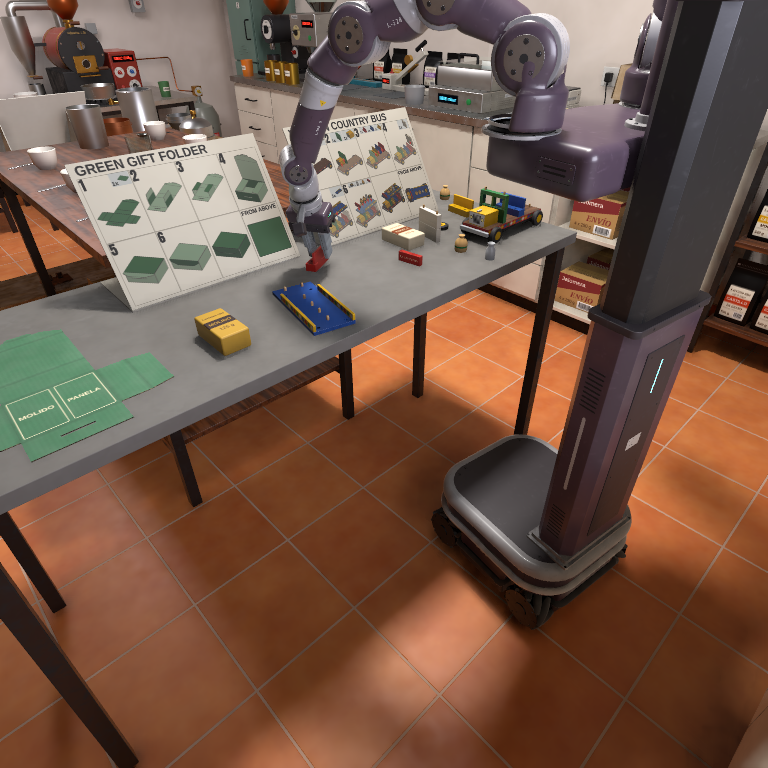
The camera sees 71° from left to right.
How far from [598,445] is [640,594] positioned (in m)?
0.694

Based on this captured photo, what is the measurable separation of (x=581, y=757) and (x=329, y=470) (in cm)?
109.7

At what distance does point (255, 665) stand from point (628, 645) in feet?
3.177

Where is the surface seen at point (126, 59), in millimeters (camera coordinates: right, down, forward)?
(-1909, -2406, 3951)

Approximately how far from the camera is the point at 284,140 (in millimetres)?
3770

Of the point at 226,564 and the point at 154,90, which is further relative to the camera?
the point at 154,90

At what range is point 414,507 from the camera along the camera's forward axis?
5.817 ft

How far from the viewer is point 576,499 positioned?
46.88 inches

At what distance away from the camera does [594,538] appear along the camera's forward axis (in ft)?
4.403

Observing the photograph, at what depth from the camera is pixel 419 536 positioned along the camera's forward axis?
1678 millimetres

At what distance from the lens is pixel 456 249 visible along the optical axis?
1.345 meters

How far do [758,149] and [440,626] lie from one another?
225.6 centimetres

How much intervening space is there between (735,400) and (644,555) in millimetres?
1015

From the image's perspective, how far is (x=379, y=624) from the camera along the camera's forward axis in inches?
56.90

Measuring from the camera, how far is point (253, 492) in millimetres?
1832

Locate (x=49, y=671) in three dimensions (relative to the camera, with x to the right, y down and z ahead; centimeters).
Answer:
(-56.9, 48.9, 90.7)

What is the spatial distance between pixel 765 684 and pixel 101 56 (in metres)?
4.986

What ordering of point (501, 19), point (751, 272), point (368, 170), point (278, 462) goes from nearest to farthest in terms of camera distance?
point (501, 19), point (368, 170), point (278, 462), point (751, 272)

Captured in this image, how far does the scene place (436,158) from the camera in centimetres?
282.1

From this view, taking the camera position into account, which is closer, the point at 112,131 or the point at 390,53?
the point at 112,131

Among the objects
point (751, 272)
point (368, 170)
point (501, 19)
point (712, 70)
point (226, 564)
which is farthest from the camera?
point (751, 272)

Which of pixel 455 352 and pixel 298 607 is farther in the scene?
pixel 455 352

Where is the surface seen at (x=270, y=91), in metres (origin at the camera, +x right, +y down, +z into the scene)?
(-0.779, -2.009, 3.660)
